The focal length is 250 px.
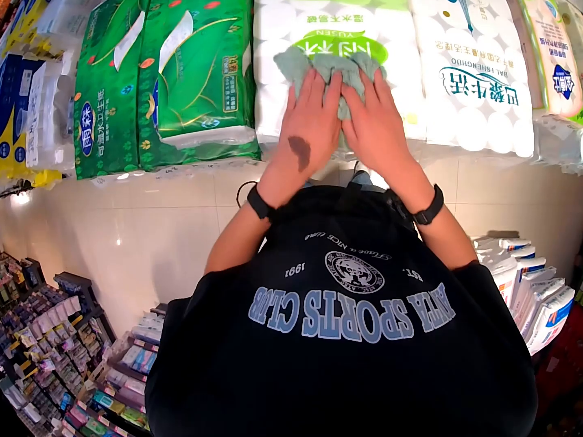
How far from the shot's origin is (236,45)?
0.313 meters

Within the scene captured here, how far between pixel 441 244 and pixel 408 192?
102 mm

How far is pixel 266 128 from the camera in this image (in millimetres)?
378

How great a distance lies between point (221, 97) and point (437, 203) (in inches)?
14.21

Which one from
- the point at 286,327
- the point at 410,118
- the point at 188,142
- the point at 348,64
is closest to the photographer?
the point at 286,327

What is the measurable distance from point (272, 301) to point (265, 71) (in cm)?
34.5

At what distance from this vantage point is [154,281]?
7.045ft

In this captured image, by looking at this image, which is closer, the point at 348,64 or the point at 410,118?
the point at 348,64

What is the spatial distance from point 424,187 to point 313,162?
0.543 feet

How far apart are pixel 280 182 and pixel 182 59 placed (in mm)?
271

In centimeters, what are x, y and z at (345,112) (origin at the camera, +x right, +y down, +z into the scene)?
(7.5, -15.0, 32.6)

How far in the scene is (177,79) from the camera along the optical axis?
332mm

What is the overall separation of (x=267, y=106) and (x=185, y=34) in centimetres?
20.5

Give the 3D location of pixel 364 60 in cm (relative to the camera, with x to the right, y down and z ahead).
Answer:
(10.4, -23.2, 30.2)

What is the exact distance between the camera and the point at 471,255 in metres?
0.337

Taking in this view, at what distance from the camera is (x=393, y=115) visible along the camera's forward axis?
0.320 metres

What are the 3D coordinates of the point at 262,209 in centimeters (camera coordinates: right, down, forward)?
(-4.0, -1.3, 34.7)

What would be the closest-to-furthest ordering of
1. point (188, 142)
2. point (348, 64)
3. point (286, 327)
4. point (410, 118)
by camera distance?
point (286, 327) → point (348, 64) → point (410, 118) → point (188, 142)

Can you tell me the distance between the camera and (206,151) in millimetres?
478

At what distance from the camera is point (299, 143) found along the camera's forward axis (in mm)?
323

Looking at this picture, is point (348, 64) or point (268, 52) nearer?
point (348, 64)

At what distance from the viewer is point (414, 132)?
0.349 metres

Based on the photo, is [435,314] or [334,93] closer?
[435,314]
